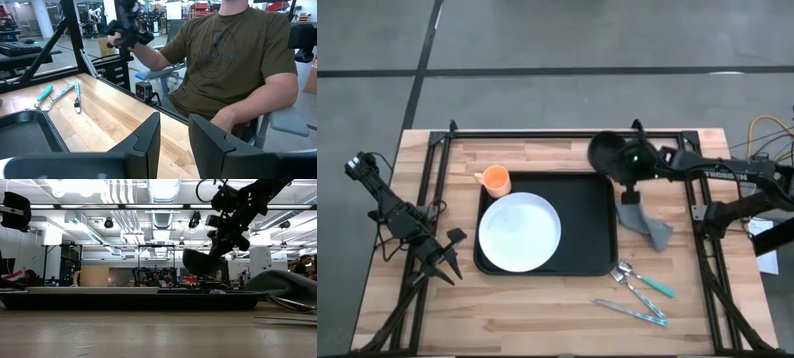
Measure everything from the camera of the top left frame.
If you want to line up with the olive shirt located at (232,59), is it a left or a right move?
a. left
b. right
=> b. right
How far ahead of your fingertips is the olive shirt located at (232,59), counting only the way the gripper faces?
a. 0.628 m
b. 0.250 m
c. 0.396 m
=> c. 0.396 m
